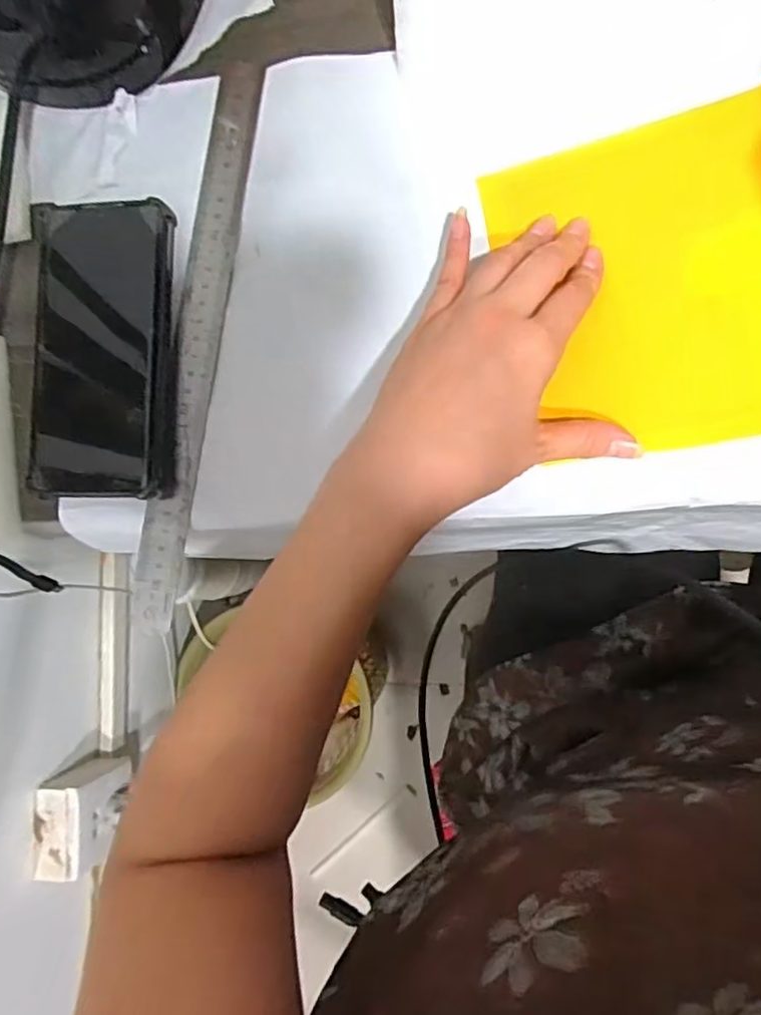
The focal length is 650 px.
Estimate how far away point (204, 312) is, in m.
0.364
